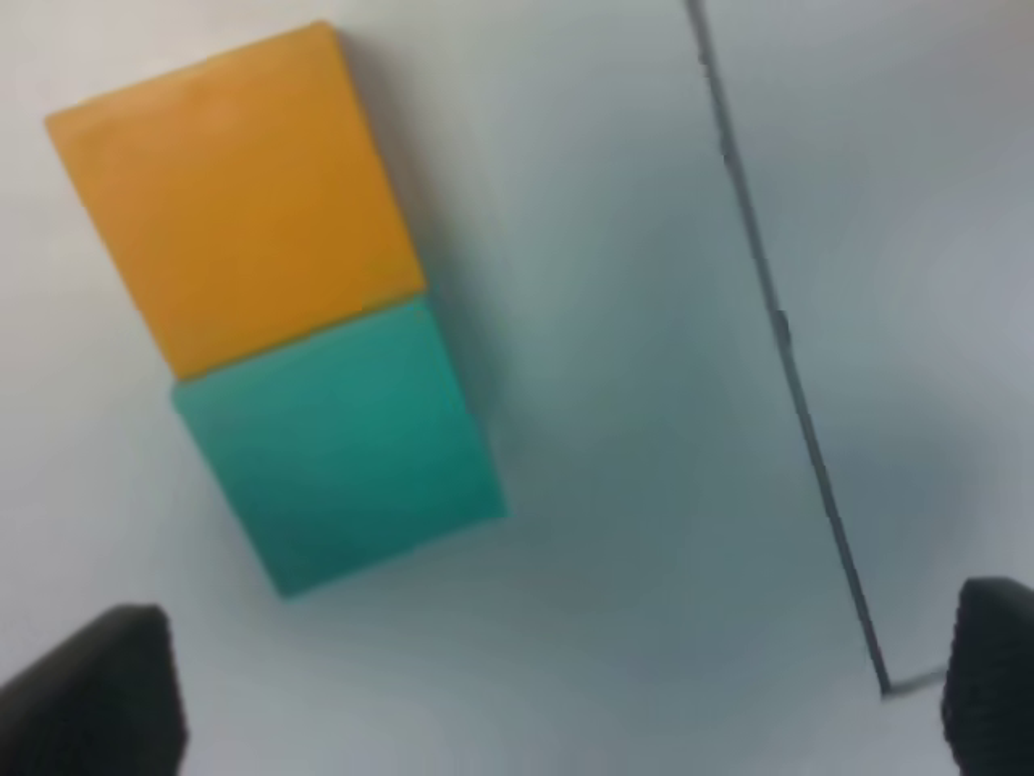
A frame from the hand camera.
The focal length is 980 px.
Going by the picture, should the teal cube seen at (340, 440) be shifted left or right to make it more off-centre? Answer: left
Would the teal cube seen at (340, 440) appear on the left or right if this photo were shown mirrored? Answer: right
